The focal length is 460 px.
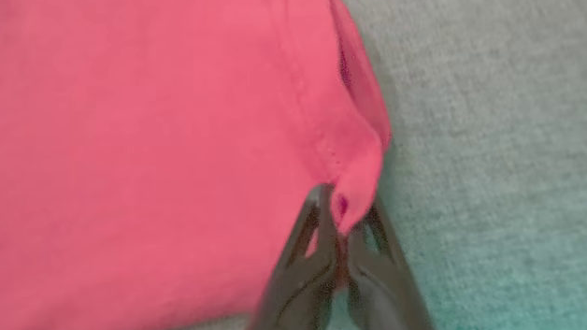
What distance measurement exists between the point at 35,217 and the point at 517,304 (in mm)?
121

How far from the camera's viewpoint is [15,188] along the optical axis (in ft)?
0.449

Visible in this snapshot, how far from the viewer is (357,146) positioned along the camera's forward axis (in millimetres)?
106

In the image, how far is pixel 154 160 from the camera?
12.8 cm

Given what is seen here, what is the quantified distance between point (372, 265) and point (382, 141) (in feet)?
0.136

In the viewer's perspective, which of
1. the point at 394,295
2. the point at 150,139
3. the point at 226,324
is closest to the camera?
the point at 394,295

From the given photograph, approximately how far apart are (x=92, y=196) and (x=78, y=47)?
0.064 metres

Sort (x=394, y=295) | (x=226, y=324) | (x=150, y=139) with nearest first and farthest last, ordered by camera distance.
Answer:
(x=394, y=295)
(x=226, y=324)
(x=150, y=139)

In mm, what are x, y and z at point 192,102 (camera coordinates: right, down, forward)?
(-29, -18, 135)

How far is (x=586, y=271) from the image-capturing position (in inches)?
3.31

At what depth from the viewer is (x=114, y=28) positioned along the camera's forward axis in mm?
164

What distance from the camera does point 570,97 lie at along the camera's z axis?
103 mm

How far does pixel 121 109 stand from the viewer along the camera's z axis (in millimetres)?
142

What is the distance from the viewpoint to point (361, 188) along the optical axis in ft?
0.316

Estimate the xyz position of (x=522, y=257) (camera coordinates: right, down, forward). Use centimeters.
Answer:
(4.6, 1.9, 8.9)

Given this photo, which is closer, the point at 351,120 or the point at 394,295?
the point at 394,295

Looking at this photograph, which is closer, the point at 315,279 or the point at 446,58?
the point at 315,279

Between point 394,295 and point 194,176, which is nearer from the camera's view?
point 394,295

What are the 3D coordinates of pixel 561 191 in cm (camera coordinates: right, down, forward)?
(5.7, 0.6, 9.3)

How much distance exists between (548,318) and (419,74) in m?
0.067

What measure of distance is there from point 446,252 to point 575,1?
3.18 inches

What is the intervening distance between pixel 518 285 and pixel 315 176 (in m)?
0.050

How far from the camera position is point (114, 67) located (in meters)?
0.154
